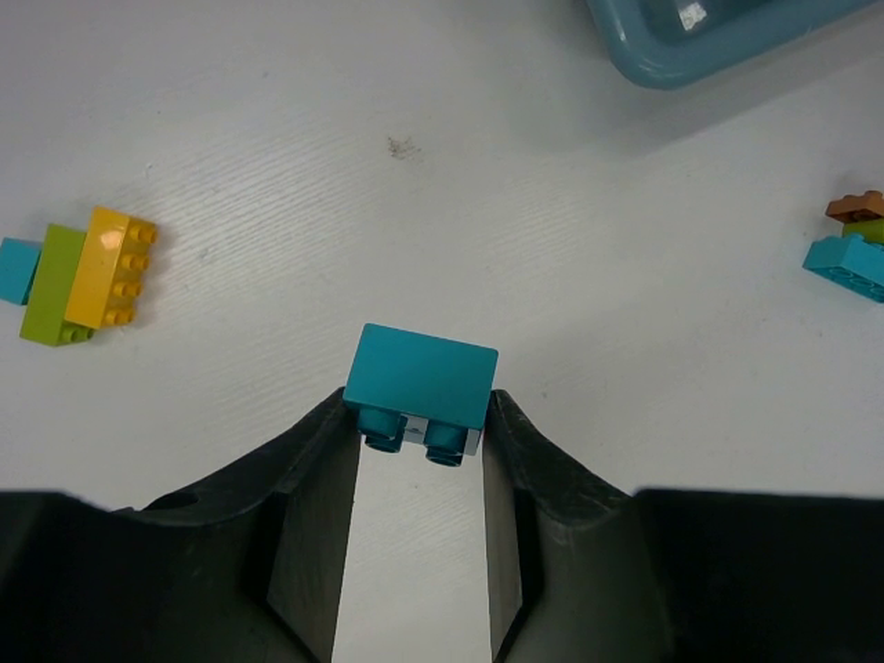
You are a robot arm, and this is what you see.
In image terms, the vertical direction the small cyan-blue plastic toy brick at (406,373) must move to reach the yellow brick at (115,258) is up.
Toward the blue brick at (20,256), the small cyan-blue plastic toy brick at (406,373) must move in the image in this vertical direction: up.
the blue brick at (20,256) is the destination; in depth from the camera, the small cyan-blue plastic toy brick at (406,373) goes farther
